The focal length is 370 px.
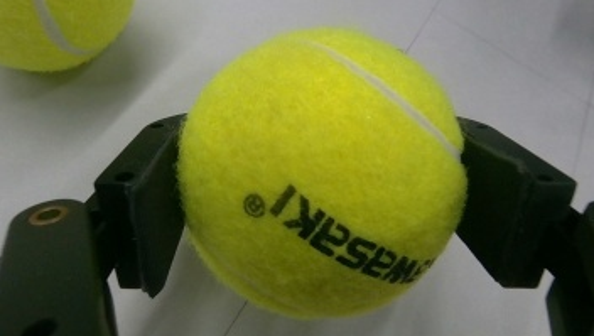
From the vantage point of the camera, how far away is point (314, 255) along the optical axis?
0.058 metres

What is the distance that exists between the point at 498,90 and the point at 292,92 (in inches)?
6.21

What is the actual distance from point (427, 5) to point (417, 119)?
16.3cm

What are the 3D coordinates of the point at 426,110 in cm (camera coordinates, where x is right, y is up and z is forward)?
(2.2, 1.0, 6.2)

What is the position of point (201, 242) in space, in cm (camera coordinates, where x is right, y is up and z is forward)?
(-1.8, -1.4, 6.8)

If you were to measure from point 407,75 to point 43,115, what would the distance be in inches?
4.71

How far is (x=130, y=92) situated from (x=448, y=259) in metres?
0.131

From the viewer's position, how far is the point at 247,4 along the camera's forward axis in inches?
6.51

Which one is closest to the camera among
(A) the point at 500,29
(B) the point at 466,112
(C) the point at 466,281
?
(C) the point at 466,281

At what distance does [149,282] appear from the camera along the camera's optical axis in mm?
75

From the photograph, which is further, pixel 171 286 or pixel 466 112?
pixel 466 112

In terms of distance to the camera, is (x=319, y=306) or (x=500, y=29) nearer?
(x=319, y=306)

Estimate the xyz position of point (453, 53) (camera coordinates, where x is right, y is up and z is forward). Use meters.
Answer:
(0.077, 0.057, 0.183)

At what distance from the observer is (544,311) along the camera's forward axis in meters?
0.132

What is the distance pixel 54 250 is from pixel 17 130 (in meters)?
0.081

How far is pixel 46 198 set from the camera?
11.0 centimetres

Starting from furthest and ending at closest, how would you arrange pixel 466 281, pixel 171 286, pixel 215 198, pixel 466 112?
1. pixel 466 112
2. pixel 466 281
3. pixel 171 286
4. pixel 215 198

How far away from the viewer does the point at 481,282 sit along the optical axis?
13.2 centimetres

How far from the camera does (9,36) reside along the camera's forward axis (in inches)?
3.82

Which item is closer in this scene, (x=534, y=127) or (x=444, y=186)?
(x=444, y=186)

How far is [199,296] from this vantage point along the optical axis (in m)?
0.109

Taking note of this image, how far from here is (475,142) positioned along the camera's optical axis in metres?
0.085
